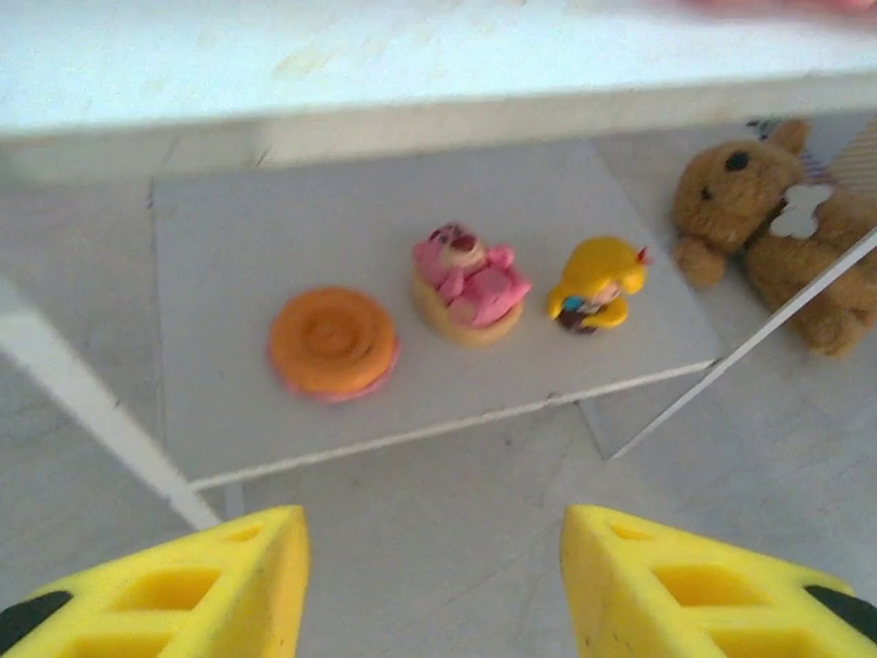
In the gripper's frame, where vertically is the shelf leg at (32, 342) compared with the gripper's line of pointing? up 18 millimeters
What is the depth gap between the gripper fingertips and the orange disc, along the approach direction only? 154 millimeters
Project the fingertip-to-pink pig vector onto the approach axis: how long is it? 174 millimeters
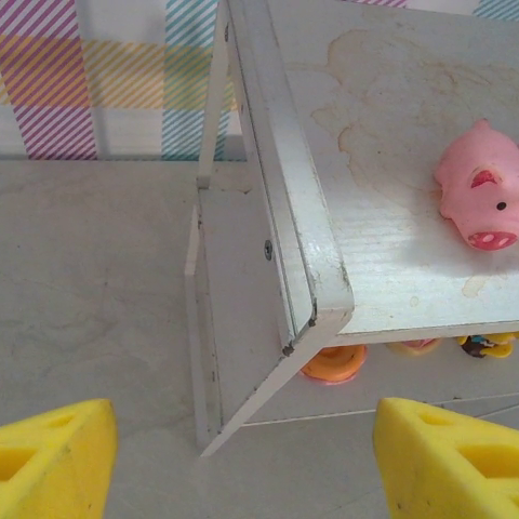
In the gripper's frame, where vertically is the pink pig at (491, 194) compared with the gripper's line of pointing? up 29 millimeters
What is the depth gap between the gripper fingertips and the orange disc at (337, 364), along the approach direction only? 165 millimeters
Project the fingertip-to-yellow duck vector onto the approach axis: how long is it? 194 millimeters
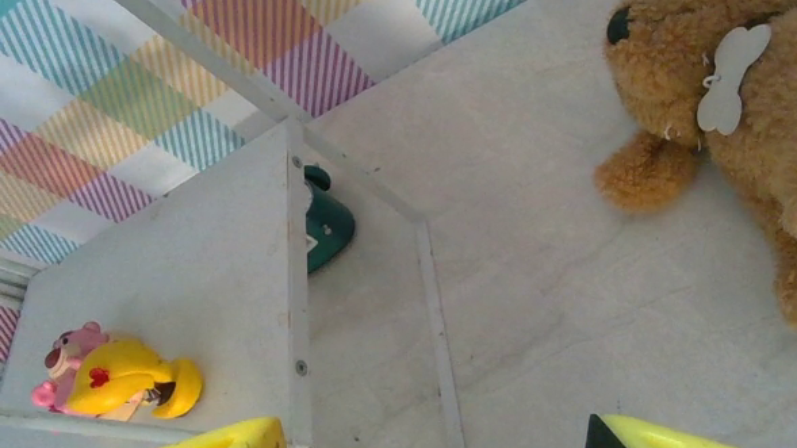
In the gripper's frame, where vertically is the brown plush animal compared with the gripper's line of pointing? up 10 millimeters
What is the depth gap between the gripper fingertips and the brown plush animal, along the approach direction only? 136 millimeters
